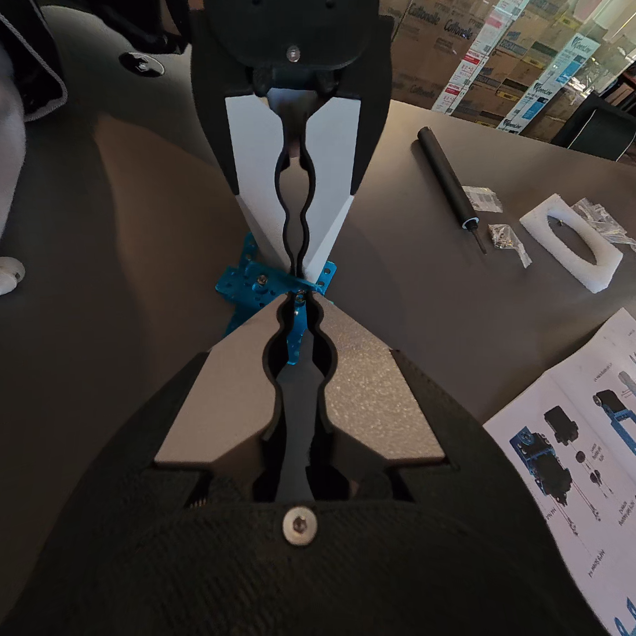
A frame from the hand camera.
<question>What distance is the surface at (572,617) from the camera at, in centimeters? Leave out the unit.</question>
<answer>4.5</answer>
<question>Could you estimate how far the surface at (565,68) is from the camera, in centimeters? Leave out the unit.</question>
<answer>286.7</answer>
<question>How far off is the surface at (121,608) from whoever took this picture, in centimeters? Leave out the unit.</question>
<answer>4.0</answer>
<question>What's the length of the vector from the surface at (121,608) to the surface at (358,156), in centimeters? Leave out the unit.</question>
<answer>16.5</answer>
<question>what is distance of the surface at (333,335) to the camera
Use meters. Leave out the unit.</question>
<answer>0.103</answer>
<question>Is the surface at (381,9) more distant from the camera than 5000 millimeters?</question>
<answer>no</answer>
